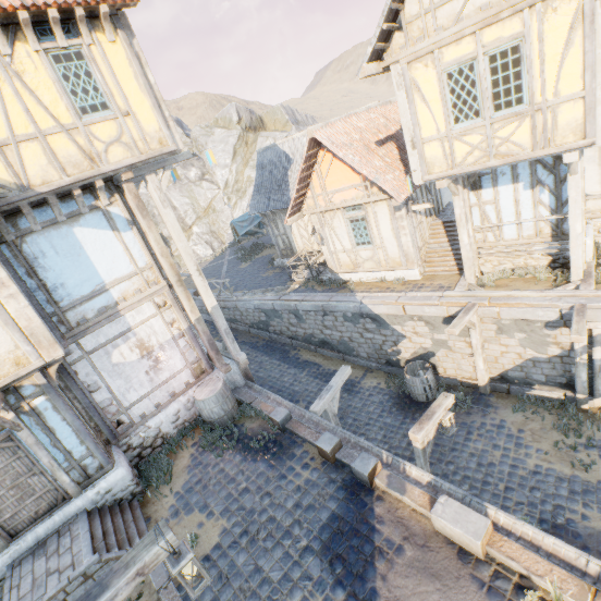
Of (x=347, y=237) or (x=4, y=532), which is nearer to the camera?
(x=4, y=532)

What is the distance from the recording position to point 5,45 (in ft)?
20.5

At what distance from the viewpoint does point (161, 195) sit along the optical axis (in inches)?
348

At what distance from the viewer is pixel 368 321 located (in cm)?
1359

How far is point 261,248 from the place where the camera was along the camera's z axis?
25.5m

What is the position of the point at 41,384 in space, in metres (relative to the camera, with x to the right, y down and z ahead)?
(-5.28, 1.72, 6.95)

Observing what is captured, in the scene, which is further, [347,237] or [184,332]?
[347,237]

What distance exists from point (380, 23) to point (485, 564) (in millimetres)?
10252

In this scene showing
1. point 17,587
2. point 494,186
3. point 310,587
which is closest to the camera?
point 310,587

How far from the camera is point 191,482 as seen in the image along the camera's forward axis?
8220mm

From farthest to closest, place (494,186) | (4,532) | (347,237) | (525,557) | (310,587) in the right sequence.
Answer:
(347,237) > (494,186) > (4,532) > (310,587) > (525,557)

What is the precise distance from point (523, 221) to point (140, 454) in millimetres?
12625

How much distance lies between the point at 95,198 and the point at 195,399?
556 centimetres

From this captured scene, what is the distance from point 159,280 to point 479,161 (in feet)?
28.6

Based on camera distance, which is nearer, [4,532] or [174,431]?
[4,532]

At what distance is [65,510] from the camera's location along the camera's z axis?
738 cm

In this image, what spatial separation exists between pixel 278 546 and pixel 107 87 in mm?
9889

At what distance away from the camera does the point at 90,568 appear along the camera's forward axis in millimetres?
6331

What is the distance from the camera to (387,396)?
518 inches

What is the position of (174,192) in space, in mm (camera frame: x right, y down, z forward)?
(-14838, -12747, 40308)

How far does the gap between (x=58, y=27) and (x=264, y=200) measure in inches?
500

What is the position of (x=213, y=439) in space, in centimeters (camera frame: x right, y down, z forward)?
(-228, 362, 907)

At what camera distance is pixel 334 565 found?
5713mm
